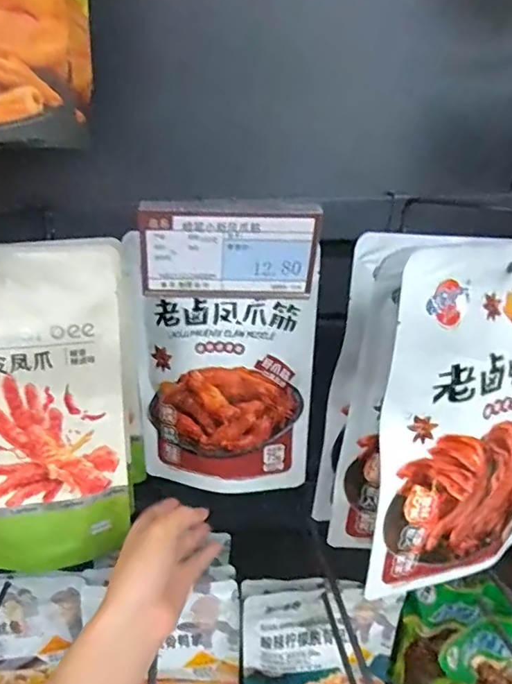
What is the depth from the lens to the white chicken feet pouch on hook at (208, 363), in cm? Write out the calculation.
Edge pixels: (125, 236), (297, 486)
True size across the view ≈ 27.2 cm
Apparent size = √((297 - 125)² + (486 - 236)²) = 303 px
Focal length ≈ 540 px
Depth = focal length · true size / apparent size = 540 · 27.2 / 303 = 48.5 cm
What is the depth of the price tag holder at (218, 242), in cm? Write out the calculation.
Edge pixels: (140, 248), (318, 248)
True size across the view ≈ 8.1 cm
Apparent size = 318 - 140 = 178 px
Depth = focal length · true size / apparent size = 540 · 8.1 / 178 = 24.6 cm
